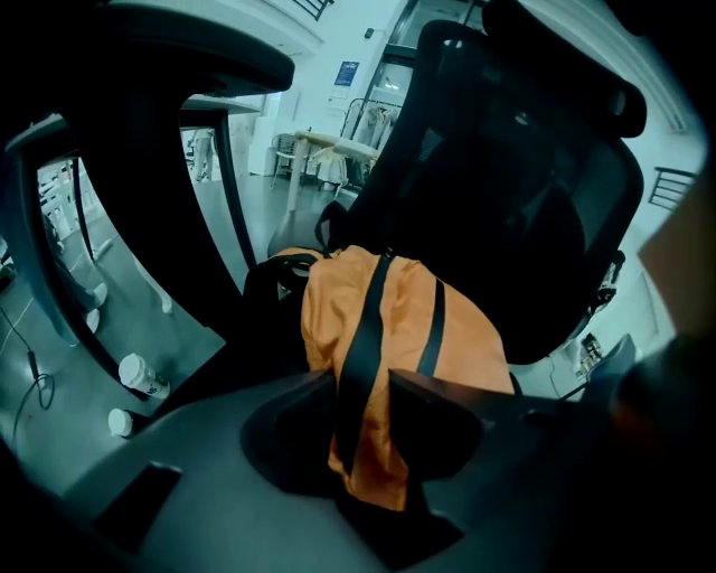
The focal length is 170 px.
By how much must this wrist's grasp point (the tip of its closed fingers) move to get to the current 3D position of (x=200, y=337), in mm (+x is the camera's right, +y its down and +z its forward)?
(-614, 145, 405)

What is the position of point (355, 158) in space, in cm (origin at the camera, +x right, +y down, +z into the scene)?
(0.1, -48.2, 54.4)

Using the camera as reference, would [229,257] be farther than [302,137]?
Yes

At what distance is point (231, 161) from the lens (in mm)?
387

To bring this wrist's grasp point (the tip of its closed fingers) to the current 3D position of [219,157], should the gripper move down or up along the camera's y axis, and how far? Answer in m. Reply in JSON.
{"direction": "up", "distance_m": 0.450}

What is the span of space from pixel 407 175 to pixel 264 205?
1.88 metres

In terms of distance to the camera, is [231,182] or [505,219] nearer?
[505,219]

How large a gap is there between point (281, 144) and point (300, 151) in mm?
2806

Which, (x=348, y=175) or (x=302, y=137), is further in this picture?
(x=348, y=175)

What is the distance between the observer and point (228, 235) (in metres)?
1.05

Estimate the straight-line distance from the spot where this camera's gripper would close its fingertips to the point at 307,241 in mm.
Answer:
384

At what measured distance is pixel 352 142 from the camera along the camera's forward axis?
498 millimetres

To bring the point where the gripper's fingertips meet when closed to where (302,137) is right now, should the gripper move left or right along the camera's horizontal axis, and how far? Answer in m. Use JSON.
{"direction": "left", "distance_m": 0.169}

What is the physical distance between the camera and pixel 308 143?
1.436 feet

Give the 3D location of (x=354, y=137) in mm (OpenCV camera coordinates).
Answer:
(-13, -2165, 1970)

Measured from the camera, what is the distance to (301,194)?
85.38 inches

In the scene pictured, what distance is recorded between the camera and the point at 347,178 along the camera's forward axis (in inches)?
99.23

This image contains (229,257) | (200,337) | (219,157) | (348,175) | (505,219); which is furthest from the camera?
(348,175)

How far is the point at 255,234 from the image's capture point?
1159mm

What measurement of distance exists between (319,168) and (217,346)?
295.6cm

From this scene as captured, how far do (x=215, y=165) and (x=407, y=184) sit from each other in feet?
15.71

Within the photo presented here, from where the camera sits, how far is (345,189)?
273.3cm

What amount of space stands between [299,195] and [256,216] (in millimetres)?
966

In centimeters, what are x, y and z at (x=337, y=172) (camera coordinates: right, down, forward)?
(-28.0, -181.4, 238.2)

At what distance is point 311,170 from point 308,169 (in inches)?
2.32

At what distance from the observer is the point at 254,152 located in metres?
2.23

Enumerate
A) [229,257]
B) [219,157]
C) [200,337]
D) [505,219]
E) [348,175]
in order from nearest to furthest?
[505,219]
[219,157]
[200,337]
[229,257]
[348,175]
